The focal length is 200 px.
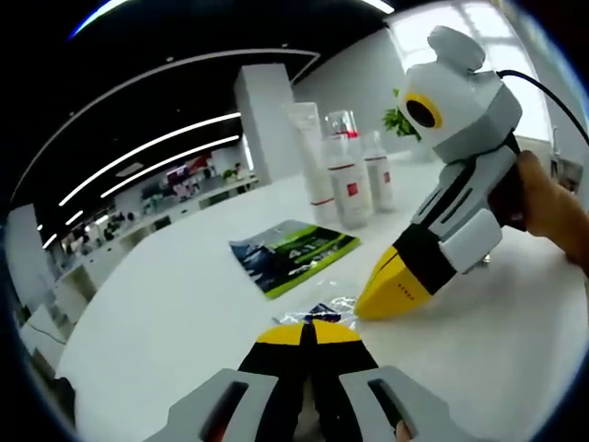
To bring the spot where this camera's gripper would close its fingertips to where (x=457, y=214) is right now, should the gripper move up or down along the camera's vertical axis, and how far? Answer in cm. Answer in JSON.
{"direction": "up", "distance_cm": 5.9}

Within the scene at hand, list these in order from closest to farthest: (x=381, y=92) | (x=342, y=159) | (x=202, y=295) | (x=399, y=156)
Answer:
(x=202, y=295)
(x=342, y=159)
(x=399, y=156)
(x=381, y=92)

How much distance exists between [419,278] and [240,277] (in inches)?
7.03

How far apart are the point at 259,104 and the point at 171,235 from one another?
8.485ft

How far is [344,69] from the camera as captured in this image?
214.6 cm

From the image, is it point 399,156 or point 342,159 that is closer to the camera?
point 342,159

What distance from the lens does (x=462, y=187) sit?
0.292ft

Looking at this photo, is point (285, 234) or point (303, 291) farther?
point (285, 234)

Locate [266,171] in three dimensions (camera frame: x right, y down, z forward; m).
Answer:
(-0.552, -0.895, 2.736)

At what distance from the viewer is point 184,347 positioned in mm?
116

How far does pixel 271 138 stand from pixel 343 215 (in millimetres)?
2714

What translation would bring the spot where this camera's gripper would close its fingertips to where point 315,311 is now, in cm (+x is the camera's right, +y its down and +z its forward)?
(1.1, 0.8, 1.1)

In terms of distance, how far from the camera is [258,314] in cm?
14.5

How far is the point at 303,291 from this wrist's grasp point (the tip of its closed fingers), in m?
0.037

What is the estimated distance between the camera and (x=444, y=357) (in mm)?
69

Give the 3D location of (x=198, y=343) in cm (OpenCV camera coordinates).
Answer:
(-8.4, 8.8, 12.0)

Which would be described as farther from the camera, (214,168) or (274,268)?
(214,168)

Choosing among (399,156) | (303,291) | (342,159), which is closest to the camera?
(303,291)

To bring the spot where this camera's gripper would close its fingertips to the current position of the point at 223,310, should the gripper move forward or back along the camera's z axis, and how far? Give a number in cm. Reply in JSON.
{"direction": "forward", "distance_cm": 3.2}

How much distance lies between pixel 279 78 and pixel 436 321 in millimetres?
3331

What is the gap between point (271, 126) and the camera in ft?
8.217

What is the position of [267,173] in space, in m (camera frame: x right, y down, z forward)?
(-0.536, -0.865, 2.734)

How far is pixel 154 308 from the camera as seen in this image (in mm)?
172

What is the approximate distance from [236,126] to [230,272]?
5250 mm

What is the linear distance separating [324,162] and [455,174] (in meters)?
0.191

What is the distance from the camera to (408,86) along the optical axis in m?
0.081

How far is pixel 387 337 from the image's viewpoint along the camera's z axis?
9.7 cm
